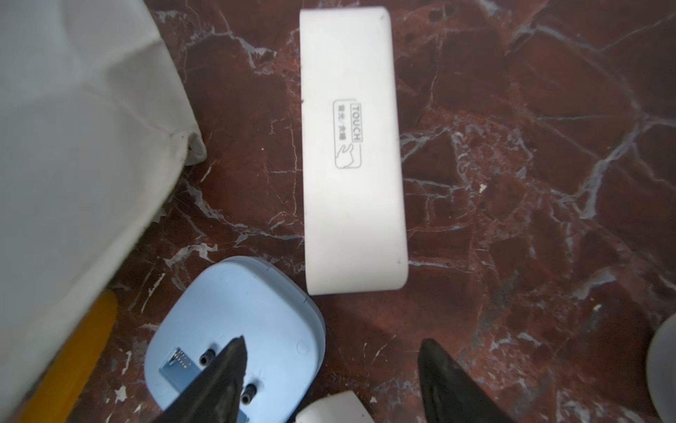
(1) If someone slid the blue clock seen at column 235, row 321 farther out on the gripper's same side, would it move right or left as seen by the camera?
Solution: left
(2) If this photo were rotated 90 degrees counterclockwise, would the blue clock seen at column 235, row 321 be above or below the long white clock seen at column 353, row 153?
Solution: below
